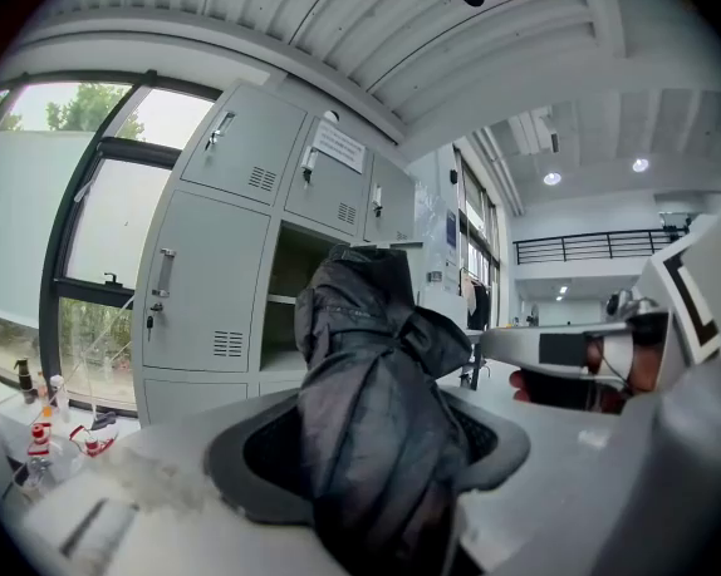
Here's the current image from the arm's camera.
The camera is separated from the umbrella located at (x=361, y=330) by 97 mm.
Between pixel (x=430, y=185) and pixel (x=259, y=341), the one that comes first in depth is pixel (x=259, y=341).
The camera is separated from pixel (x=469, y=244) by 3054 mm.
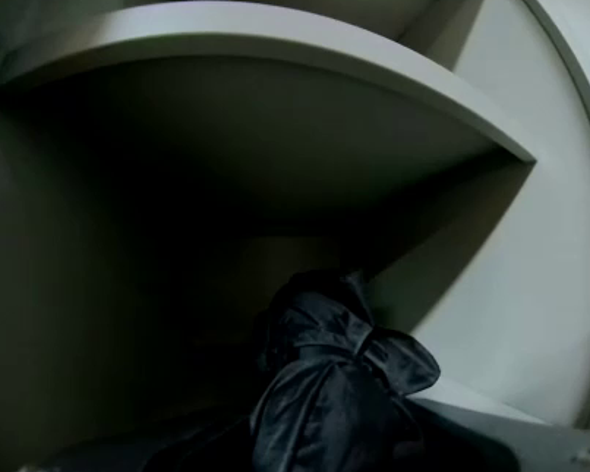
The camera is separated from pixel (x=417, y=131) by 142 mm.
Between pixel (x=445, y=282) and pixel (x=520, y=314), the one that comes first in depth is pixel (x=520, y=314).
The camera is separated from pixel (x=513, y=268) by 117 mm.
